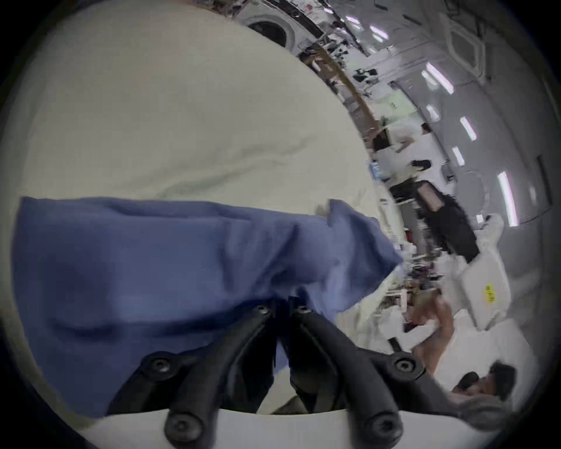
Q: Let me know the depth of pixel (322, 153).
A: about 290 mm
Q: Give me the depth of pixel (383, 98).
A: about 3434 mm
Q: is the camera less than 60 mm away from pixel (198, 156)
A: no
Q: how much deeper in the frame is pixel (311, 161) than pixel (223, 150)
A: about 111 mm
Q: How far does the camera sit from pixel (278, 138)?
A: about 197 mm
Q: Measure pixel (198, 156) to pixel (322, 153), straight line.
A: about 240 mm
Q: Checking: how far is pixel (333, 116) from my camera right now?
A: about 503 mm
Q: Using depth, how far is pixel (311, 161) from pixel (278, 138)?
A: about 71 mm
